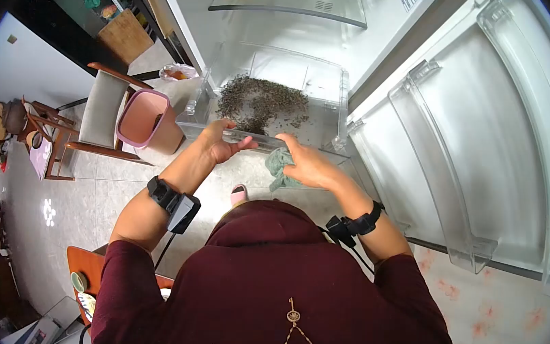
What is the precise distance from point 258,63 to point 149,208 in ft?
1.96

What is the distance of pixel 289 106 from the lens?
0.61m

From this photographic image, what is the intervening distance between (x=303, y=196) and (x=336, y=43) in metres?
1.01

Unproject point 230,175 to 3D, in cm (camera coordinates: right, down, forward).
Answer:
(-30.0, 2.3, 139.9)

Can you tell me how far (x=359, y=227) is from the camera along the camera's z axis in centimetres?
34.4

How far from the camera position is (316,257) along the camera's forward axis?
0.910ft

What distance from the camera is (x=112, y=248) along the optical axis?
0.786ft

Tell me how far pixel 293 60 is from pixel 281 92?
0.453 ft

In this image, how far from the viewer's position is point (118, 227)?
0.27 m

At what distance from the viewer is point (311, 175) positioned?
355 mm

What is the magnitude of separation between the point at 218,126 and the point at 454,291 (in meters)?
1.57

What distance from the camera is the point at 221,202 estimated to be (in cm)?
136.6

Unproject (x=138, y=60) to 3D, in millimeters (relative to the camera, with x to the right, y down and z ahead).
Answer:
(-1379, -1151, 1561)

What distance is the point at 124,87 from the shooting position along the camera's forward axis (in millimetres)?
830

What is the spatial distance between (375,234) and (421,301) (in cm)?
16.1

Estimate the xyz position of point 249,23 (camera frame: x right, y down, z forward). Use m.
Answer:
(-0.104, -0.605, 0.688)

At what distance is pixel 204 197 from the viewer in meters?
1.35
